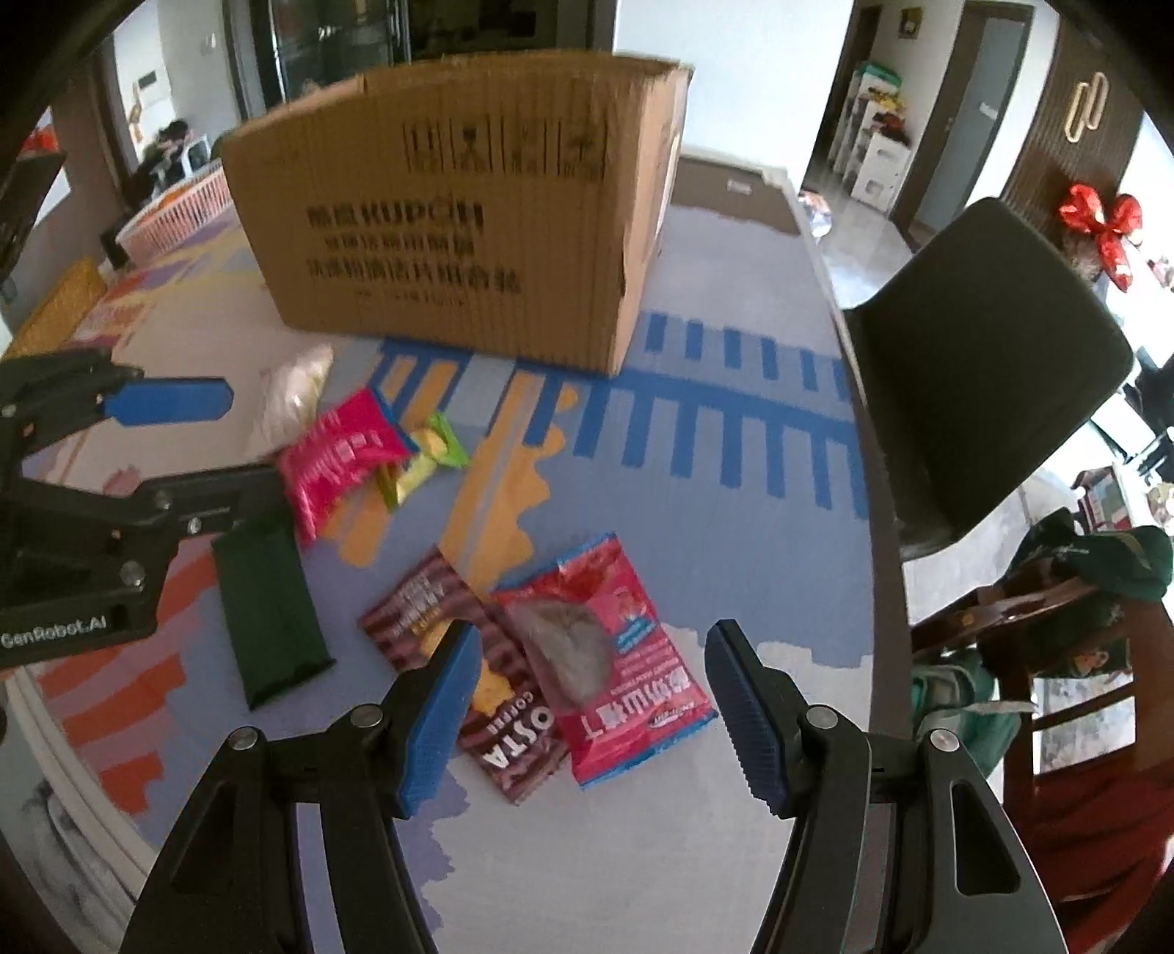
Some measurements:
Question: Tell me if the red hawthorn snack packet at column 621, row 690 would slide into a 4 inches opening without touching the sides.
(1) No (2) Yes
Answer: (2)

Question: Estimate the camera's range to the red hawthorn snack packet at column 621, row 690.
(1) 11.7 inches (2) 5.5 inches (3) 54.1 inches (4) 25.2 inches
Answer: (2)

